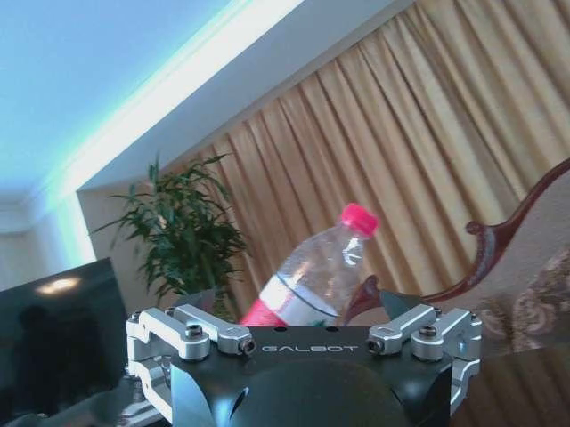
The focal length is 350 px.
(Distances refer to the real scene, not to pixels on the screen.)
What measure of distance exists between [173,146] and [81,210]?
0.85 m

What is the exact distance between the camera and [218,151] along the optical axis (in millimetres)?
2913

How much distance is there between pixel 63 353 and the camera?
83.25 inches

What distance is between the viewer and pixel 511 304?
140.8cm

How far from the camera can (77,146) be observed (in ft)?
8.35

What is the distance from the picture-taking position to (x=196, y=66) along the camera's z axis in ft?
6.64

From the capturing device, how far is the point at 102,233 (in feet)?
8.82

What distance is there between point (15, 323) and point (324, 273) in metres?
2.50

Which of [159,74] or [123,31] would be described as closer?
[123,31]

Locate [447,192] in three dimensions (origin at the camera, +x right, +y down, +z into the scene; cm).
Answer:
(99.2, -13.6, 207.1)

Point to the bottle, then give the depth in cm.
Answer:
(312, 277), 27.8 cm

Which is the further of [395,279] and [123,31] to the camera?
[395,279]

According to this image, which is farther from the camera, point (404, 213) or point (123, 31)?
point (404, 213)

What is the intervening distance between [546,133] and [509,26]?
643 mm

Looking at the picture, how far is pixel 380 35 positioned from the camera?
2258 millimetres

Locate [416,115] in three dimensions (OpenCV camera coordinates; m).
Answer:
(0.836, -0.622, 2.150)

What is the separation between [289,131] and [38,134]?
1.68 meters

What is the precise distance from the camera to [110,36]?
1751 millimetres
